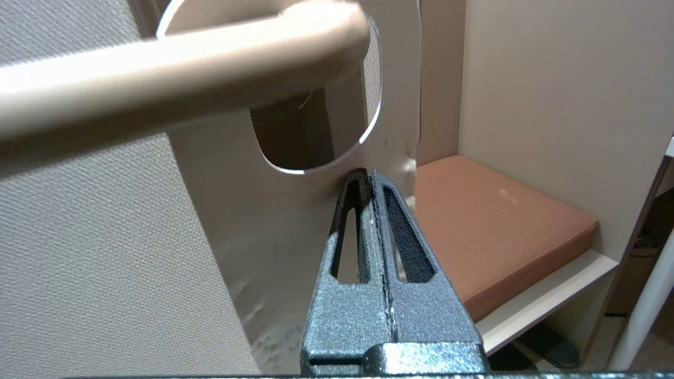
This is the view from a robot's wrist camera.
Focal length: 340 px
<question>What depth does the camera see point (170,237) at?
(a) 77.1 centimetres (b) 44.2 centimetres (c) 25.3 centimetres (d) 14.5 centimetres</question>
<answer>(d)</answer>
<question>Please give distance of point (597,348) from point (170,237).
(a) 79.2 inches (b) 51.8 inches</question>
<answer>(b)</answer>
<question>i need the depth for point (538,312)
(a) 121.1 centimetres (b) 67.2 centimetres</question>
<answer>(b)</answer>
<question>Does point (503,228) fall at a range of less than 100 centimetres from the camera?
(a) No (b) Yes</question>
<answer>(b)</answer>
